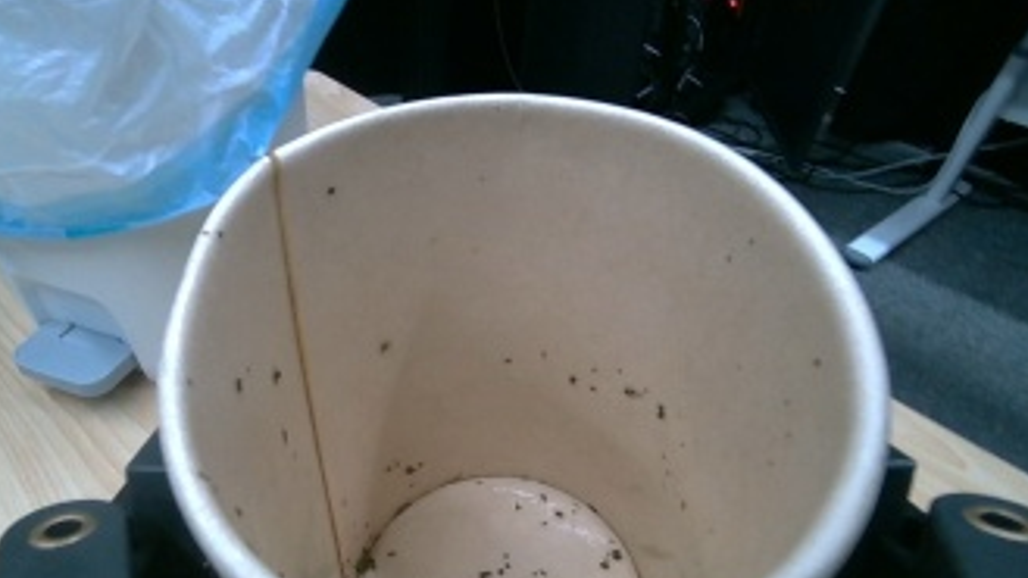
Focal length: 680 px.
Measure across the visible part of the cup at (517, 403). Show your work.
Real size ~ 7.0 cm
Edges: (160, 403), (888, 403)
Size in pixels = 888 - 160 = 728 px
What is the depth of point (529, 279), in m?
0.121
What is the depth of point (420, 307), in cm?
12.4
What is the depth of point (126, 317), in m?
0.372
